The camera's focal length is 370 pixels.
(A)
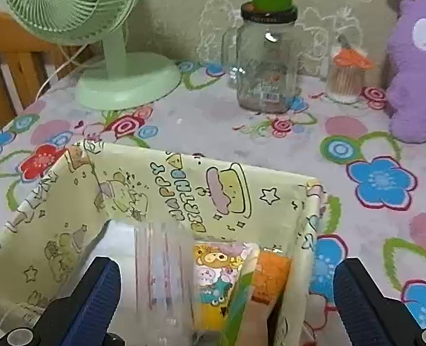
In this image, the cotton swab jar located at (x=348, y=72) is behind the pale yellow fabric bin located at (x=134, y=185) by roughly 18 cm.
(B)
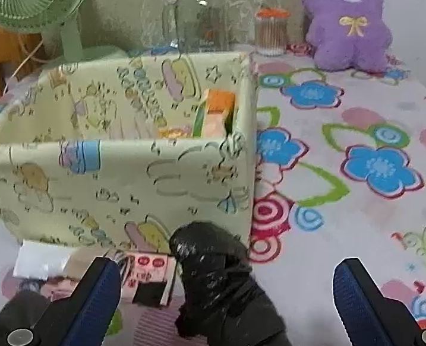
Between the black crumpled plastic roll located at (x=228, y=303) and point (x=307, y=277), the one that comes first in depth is the black crumpled plastic roll located at (x=228, y=303).
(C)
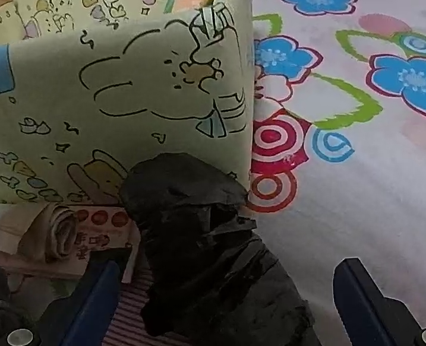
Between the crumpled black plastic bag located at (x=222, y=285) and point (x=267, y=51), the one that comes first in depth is the crumpled black plastic bag located at (x=222, y=285).
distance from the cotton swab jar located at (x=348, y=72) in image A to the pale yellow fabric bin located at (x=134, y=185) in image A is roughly 34 cm
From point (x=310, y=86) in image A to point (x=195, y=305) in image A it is 41 cm.
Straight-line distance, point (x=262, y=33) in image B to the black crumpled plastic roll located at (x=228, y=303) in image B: 50 cm.
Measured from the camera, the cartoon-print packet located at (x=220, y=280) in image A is 26 cm away.
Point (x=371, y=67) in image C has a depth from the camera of 25 cm.
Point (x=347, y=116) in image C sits 21 cm from the camera.
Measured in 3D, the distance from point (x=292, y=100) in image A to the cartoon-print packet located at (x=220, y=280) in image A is 31 cm.
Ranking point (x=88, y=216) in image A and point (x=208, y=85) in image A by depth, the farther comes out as point (x=208, y=85) in image A.
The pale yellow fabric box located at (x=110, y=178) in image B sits 21 cm from the camera.
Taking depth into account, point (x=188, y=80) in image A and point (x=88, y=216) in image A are 33 cm apart.
